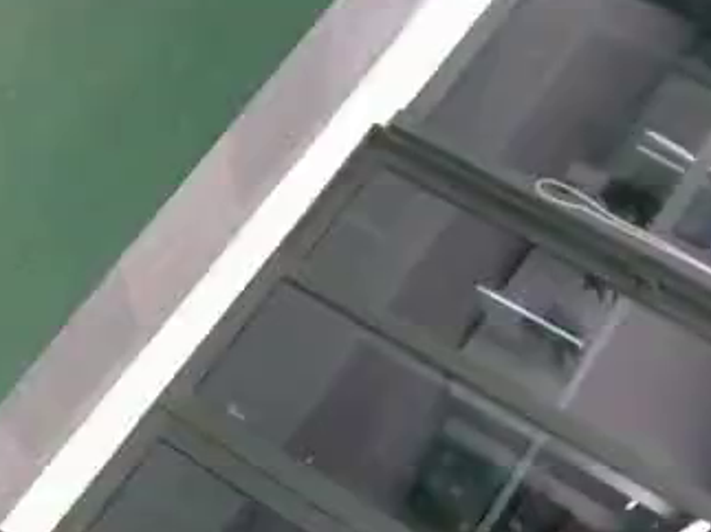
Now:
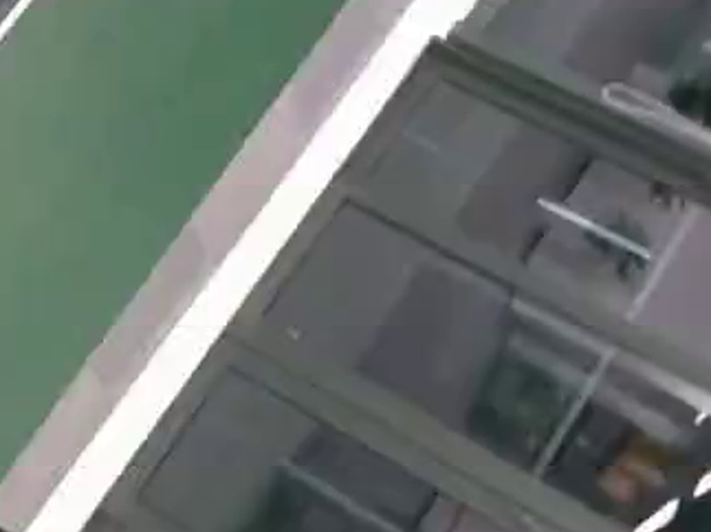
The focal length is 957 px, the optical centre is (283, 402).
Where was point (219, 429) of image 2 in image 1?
[147, 502]
